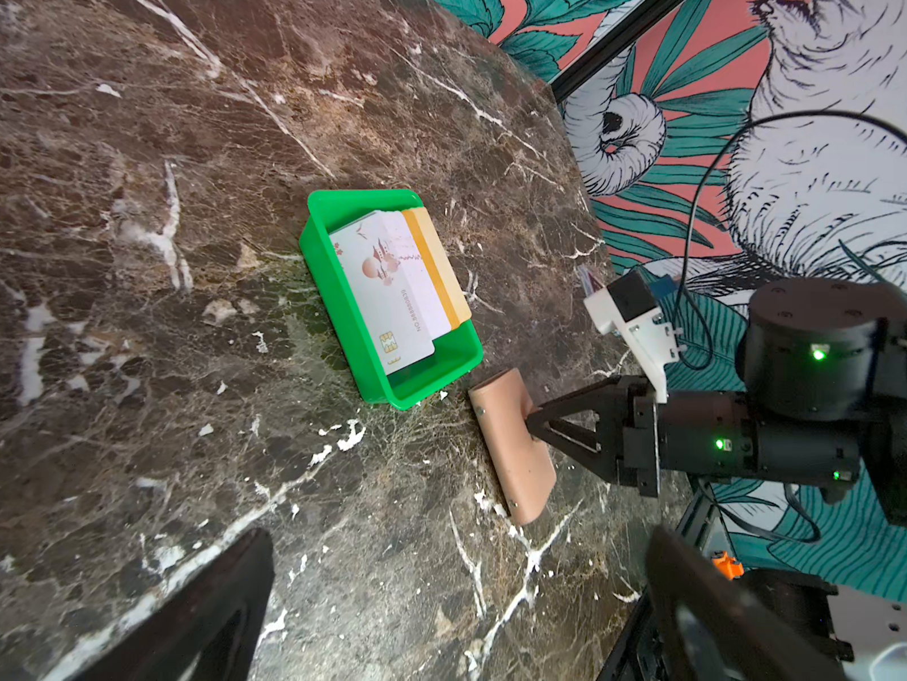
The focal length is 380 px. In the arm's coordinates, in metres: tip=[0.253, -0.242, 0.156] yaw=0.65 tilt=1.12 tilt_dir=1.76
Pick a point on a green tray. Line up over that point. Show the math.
Green tray: pixel (433, 377)
Going straight down, the gripper lands at: (249, 544)
Error right in the image ~ 0.088 m
Error up in the image ~ 0.095 m
Image right, in the arm's axes = (cos(yaw), sin(yaw)) = (cos(0.65), sin(0.65)) = (0.796, 0.605)
Image up, in the arm's axes = (-sin(yaw), cos(yaw)) = (-0.605, 0.796)
Move = error right * image right + error up * image up = 0.088 * (0.796, 0.605) + 0.095 * (-0.605, 0.796) = (0.013, 0.129) m
New position = tip + move = (0.253, -0.242) + (0.013, 0.129) = (0.266, -0.113) m
Distance to move = sqrt(0.013**2 + 0.129**2) = 0.130 m
Lined up before moving (within 0.02 m)? 0.130 >= 0.02, so no
